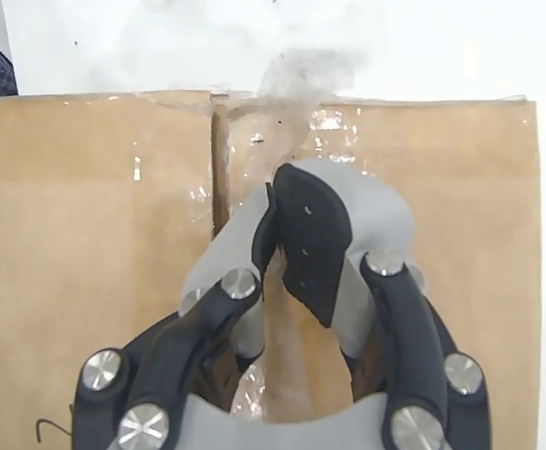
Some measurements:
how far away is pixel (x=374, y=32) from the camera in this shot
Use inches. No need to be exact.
Somewhere near 11 in.
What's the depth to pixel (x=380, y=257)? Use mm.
I'd say 89 mm.
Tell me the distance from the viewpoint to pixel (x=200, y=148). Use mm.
148 mm or so.
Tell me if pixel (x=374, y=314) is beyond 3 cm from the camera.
Yep
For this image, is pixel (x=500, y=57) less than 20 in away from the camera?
Yep
